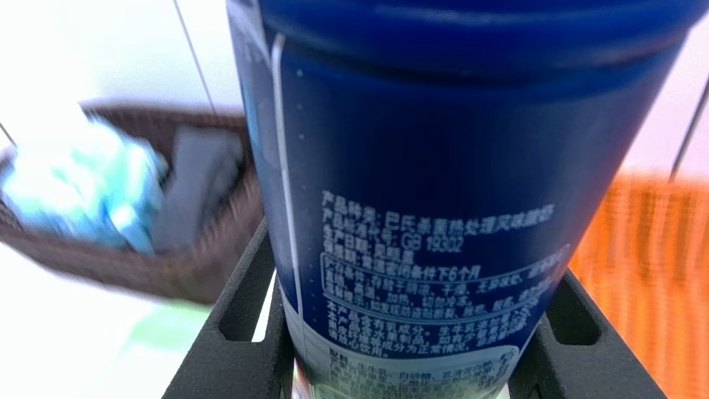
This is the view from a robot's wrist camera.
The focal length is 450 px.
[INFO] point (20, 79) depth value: 55.2 cm
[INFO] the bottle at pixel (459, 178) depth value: 4.6 cm
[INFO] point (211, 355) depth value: 7.4 cm
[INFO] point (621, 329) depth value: 33.5 cm
